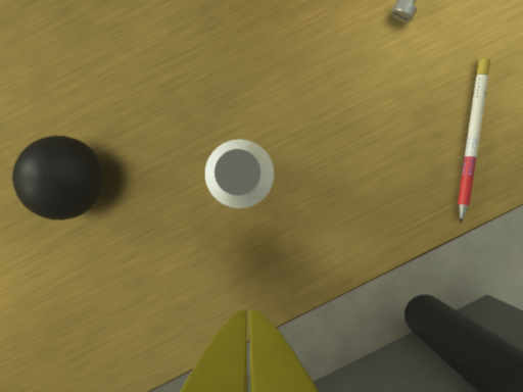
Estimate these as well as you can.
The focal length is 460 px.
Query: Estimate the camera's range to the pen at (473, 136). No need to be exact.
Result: 39 centimeters
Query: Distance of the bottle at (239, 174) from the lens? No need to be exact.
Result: 30 centimeters
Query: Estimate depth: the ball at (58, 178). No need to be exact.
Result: 33 centimeters
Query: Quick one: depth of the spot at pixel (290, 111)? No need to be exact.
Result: 40 centimeters
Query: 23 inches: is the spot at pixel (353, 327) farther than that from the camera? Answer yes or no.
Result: yes
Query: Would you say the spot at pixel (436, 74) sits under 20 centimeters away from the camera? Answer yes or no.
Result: no
